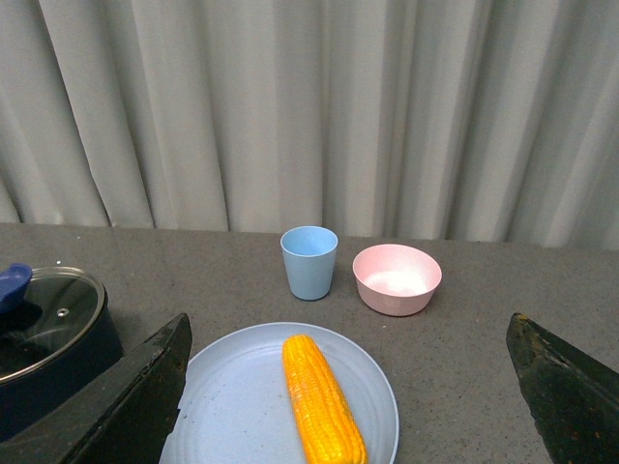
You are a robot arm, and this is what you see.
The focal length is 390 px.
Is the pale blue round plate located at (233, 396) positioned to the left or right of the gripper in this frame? Left
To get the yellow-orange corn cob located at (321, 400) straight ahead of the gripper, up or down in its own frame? Down
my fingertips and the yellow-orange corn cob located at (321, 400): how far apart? 27.3 cm
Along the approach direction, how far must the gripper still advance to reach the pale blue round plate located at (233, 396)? 18.7 cm
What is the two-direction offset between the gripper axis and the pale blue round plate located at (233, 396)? Left 8.9 cm, down 27.6 cm
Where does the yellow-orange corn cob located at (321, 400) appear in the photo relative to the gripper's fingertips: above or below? Below
